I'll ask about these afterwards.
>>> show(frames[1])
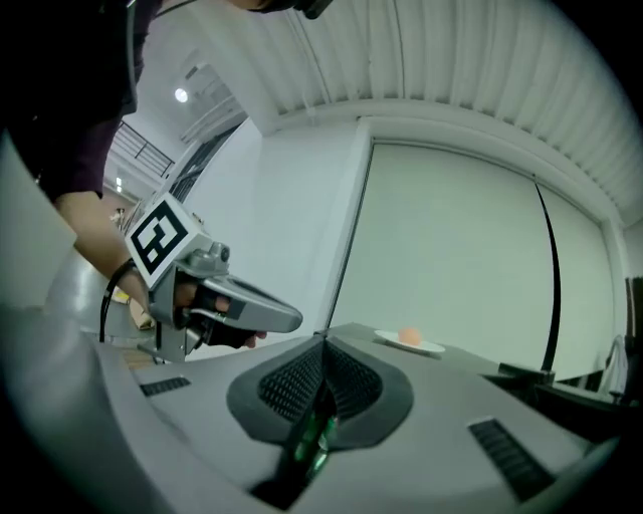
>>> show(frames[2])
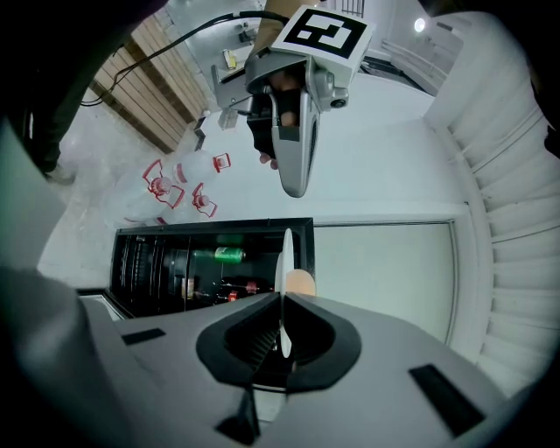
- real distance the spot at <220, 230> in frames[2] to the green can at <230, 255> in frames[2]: 191 millimeters.
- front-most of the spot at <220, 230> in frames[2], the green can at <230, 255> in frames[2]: The spot at <220, 230> in frames[2].
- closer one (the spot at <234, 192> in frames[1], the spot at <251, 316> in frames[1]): The spot at <251, 316> in frames[1].
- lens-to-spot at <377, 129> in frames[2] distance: 989 millimeters.
